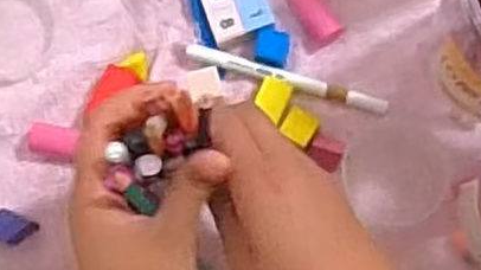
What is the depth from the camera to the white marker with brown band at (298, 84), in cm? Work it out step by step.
Edges: (183, 49), (389, 109)
Real span parallel to the image plane ≈ 13.8 cm
Span in pixels = √((389 - 183)² + (109 - 49)²) = 215 px
Focal length ≈ 870 px
Depth = focal length × real span / span in pixels = 870 × 13.8 / 215 = 55.8 cm
